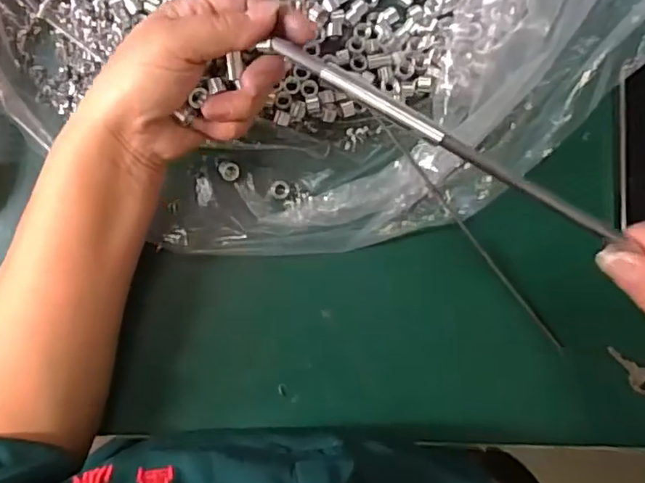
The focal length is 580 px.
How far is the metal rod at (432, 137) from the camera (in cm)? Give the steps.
Endpoints: (268, 40), (625, 242)
Physical size ~ 22.1 cm
Apparent size = sqrt((625 - 268)**2 + (242 - 40)**2) = 410 px
Depth = focal length * physical size / apparent size = 580 * 22.1 / 410 = 31.3 cm
